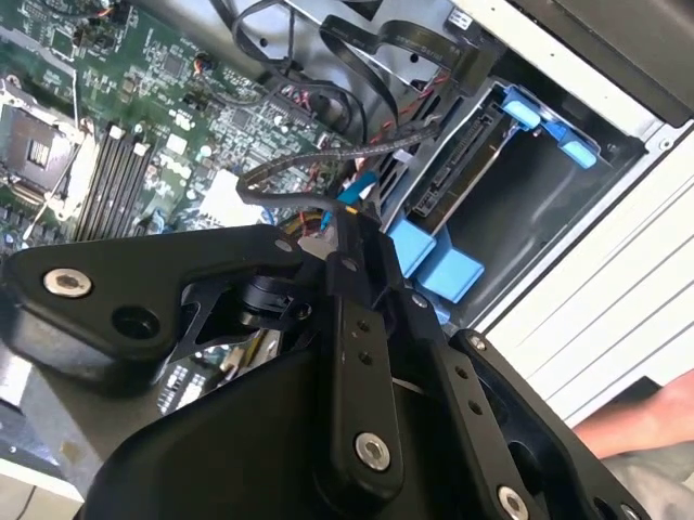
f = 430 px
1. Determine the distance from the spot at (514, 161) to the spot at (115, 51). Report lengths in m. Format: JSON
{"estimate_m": 0.291}
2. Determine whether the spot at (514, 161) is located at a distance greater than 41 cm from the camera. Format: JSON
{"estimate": false}
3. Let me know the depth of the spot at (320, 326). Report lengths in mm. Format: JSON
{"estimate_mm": 97}
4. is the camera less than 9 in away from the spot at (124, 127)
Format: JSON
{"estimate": false}
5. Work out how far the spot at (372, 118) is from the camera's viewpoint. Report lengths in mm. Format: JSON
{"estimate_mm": 324}
